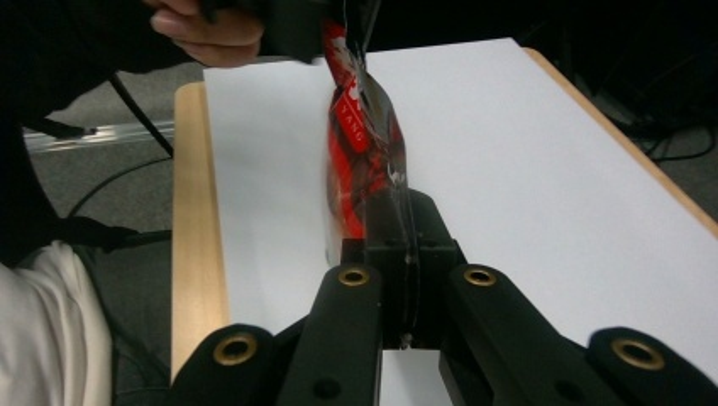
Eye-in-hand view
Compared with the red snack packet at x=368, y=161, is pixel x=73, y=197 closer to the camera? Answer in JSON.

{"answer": false}

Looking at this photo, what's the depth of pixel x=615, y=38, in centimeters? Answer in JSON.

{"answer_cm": 133.2}

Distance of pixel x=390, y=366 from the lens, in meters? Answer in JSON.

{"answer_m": 0.293}

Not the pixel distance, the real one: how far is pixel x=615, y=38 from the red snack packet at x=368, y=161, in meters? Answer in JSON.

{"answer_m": 1.639}

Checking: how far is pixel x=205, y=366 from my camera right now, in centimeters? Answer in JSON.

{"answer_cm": 5.5}

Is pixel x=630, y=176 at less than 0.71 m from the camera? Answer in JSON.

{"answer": true}

